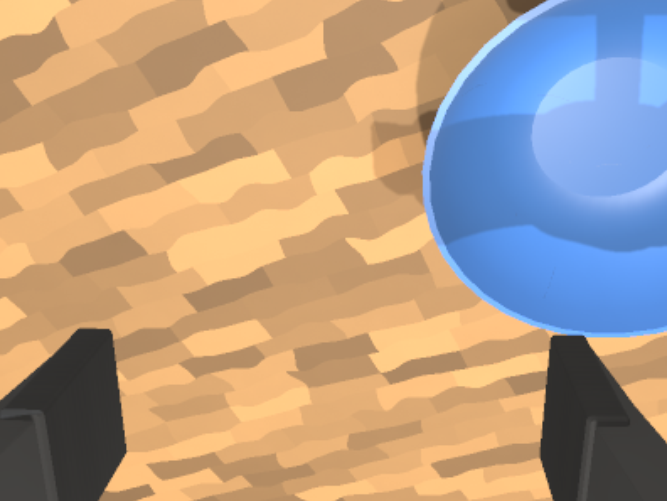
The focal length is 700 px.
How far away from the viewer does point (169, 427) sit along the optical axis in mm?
480

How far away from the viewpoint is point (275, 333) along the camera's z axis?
416mm

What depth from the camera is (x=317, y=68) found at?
0.31 metres

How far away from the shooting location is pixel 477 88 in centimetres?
27.8

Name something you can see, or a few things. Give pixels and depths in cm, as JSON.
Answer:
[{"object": "bowl", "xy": [640, 152], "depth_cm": 31.0}]

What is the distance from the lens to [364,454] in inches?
18.60

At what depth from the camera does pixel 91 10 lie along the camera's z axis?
0.31 m

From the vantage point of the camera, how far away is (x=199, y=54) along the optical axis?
318mm

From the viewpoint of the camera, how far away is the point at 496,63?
0.27 metres
